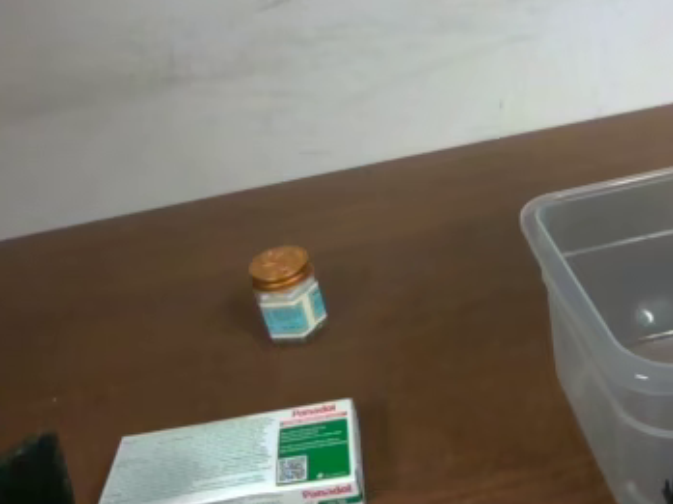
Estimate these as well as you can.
How about the small gold-lidded jar at (284, 277), does it exceed 2 cm across? Yes or no? -> Yes
Figure out the length of the small gold-lidded jar at (284, 277). -> 6.2 cm
